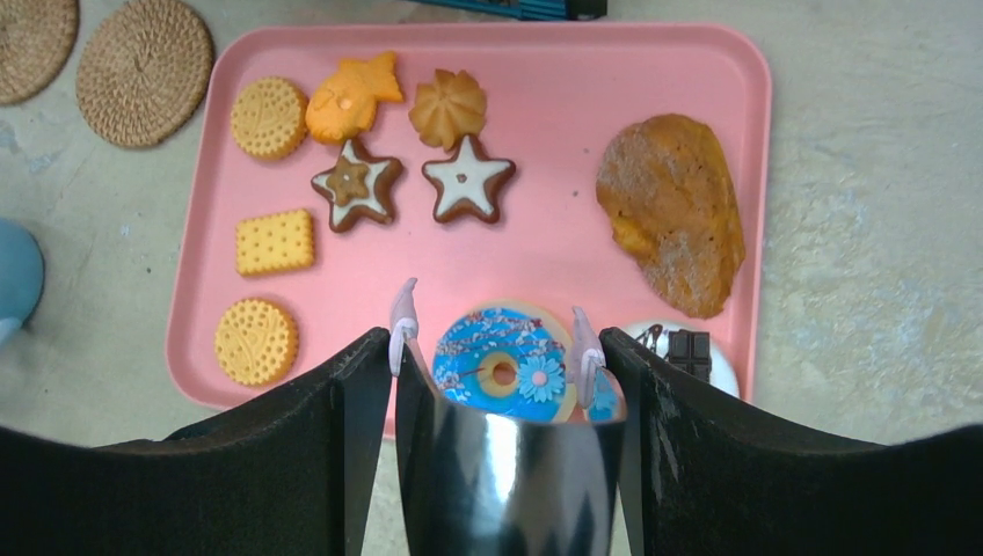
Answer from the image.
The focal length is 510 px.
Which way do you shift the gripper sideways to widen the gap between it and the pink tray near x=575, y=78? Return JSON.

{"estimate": "left"}

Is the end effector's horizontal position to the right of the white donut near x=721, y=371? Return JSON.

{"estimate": false}

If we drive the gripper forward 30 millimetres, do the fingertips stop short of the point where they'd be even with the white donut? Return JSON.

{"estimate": false}

